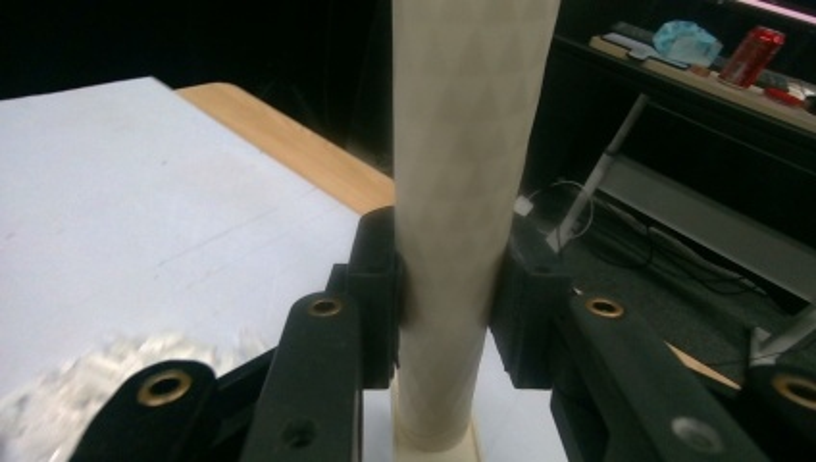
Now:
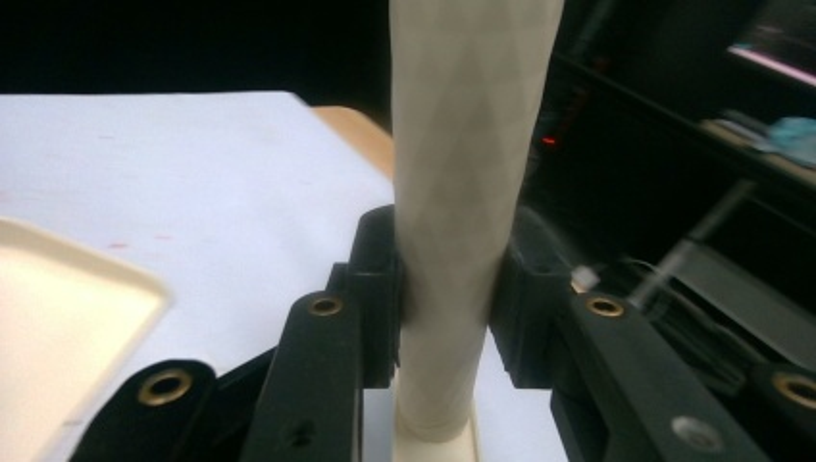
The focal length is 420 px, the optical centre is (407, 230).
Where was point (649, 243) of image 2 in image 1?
[575, 164]
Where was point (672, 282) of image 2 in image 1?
[598, 194]
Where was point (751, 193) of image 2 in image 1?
[648, 102]
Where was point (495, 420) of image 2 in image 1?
hidden
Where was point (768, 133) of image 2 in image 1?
[653, 41]
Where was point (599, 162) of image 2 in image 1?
hidden
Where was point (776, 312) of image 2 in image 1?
[688, 205]
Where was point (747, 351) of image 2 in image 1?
[674, 245]
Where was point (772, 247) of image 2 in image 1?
[677, 146]
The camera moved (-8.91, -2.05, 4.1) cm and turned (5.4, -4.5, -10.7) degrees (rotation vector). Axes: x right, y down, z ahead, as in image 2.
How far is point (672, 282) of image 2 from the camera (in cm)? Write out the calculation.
Same point in image 1: (598, 194)
Lens distortion: small
Corrected for the turn = (598, 194) rotated by (-5.4, 4.5, 10.7) degrees = (639, 273)
Disparity in x = 639 - 672 = -33 px
Pixels from centre = 639 - 407 = 232 px
Depth = (focal length × move right - pixels from centre × move ahead) / disparity = (420 × (-8.91) - 232 × 4.1) / (-33) = (-3742.2 - 951.2) / (-33) = -4693.4 / (-33) = 142.2 cm
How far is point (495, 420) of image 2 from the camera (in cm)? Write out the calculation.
Same point in image 1: hidden, so can't triangulate
Estimated depth ≈ 23.1 cm
